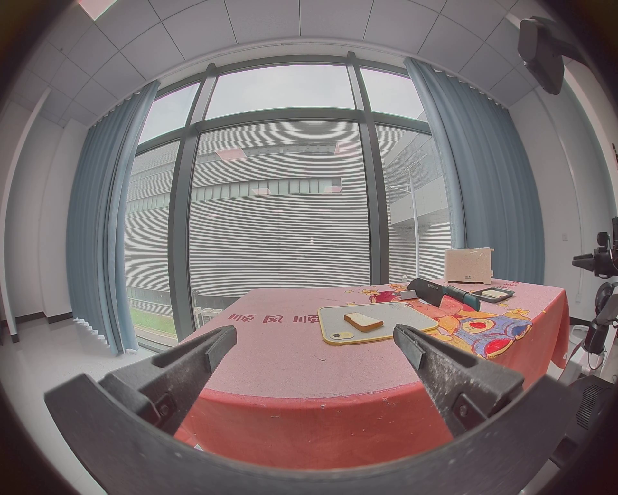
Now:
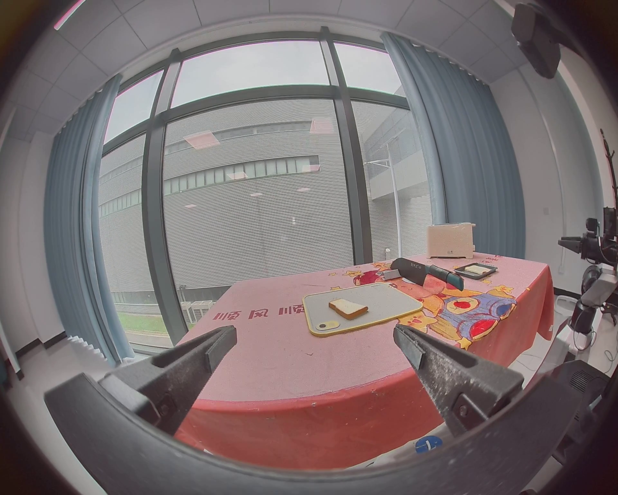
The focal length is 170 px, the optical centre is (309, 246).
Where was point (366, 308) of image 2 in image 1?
[381, 323]
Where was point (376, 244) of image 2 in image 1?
[394, 269]
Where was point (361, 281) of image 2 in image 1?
[377, 299]
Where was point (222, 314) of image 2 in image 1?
[237, 315]
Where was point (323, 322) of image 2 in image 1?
[337, 332]
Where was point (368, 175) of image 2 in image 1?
[389, 200]
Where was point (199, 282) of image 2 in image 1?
[214, 289]
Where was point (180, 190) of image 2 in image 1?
[205, 199]
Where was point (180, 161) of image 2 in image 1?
[208, 171]
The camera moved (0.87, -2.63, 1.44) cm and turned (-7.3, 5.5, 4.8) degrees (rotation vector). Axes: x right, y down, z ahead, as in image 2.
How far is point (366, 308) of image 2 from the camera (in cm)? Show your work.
Match in image 1: (381, 323)
Lens distortion: too large to triangulate
Depth ~ 34.6 cm
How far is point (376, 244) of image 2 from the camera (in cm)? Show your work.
Match in image 1: (394, 269)
Lens distortion: too large to triangulate
Depth ~ 116.2 cm
